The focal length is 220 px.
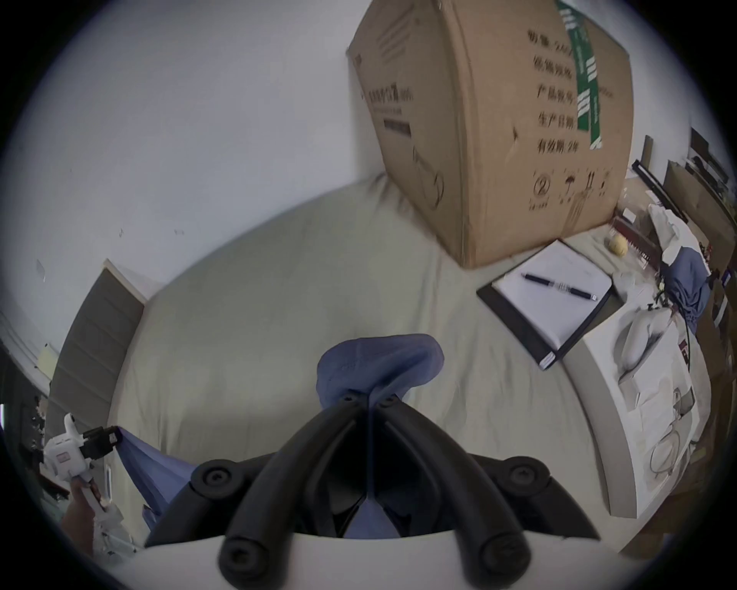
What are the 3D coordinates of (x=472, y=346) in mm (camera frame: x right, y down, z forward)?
(146, 71, 280)

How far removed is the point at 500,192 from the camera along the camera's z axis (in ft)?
0.839

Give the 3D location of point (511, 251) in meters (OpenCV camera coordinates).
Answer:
(0.268, -0.082, 0.347)

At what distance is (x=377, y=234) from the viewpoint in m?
0.499

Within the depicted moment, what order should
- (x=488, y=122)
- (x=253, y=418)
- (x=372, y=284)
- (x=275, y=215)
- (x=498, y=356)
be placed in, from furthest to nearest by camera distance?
(x=275, y=215)
(x=372, y=284)
(x=253, y=418)
(x=498, y=356)
(x=488, y=122)

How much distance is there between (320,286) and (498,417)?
0.384m

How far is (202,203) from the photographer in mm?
674

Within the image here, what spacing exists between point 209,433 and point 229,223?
79.8 cm

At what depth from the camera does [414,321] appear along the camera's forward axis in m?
0.331

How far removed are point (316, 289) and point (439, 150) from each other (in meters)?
0.341

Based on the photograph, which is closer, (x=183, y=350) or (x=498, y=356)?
(x=498, y=356)

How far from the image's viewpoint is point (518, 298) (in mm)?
289

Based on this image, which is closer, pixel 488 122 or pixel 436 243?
pixel 488 122

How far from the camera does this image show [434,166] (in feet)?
1.071

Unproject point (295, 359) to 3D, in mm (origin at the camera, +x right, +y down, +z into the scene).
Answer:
(-122, 108, 346)

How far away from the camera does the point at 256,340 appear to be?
0.398m

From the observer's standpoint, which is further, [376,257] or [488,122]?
[376,257]

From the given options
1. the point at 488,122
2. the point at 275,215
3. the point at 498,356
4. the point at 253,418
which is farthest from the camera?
the point at 275,215

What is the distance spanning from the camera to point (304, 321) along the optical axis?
0.392 metres

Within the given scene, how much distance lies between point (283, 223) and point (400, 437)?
77.5 cm

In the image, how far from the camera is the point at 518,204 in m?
0.271

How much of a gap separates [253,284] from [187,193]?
1.918 feet

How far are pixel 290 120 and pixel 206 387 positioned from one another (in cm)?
82.5
